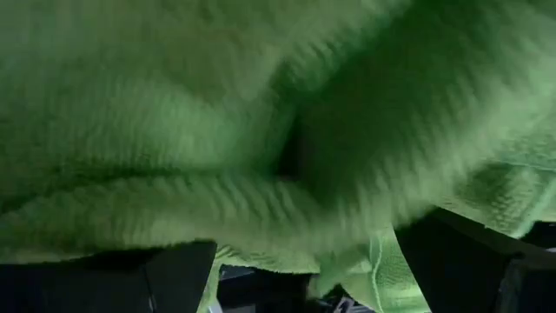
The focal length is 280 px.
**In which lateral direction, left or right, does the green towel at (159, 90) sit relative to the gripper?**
left

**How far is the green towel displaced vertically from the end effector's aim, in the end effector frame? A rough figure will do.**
up: 5 centimetres

